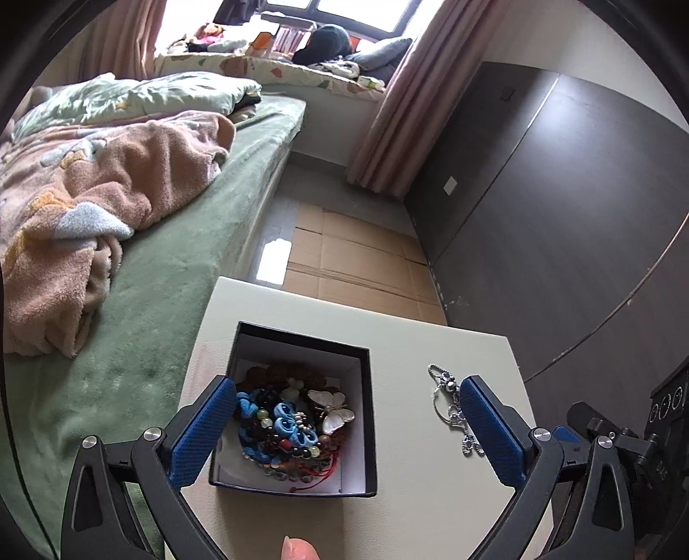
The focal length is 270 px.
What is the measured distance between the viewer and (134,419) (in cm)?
14.3

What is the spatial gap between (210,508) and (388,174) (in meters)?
1.632

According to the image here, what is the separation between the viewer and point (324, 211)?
50.18 inches

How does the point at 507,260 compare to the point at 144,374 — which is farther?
the point at 507,260

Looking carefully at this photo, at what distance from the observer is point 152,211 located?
0.848 ft

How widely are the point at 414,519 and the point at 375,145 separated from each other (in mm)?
1554

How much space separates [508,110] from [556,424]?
1.230m

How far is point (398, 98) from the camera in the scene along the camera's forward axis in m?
1.090

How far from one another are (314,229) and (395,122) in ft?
2.515

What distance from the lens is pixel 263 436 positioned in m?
0.154

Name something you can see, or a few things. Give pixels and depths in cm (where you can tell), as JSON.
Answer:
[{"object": "white butterfly brooch", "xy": [331, 411], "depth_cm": 19.2}, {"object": "pink blanket", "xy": [86, 194]}, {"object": "green sheet", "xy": [172, 267], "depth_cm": 24.6}, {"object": "cream table", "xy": [413, 508], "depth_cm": 17.9}, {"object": "silver chain", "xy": [450, 409]}, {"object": "dark wardrobe", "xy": [538, 215], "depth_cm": 67.9}]

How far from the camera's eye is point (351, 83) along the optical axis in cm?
113.7

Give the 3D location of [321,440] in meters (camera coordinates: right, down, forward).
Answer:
(-0.018, 0.100, 0.169)

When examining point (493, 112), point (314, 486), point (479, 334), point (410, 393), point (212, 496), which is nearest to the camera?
point (212, 496)

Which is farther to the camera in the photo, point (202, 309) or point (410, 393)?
point (410, 393)

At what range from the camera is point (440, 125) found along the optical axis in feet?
4.016

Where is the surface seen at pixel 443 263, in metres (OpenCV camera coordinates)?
(0.451, -0.166, 1.169)

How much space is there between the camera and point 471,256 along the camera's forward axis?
3.254 feet
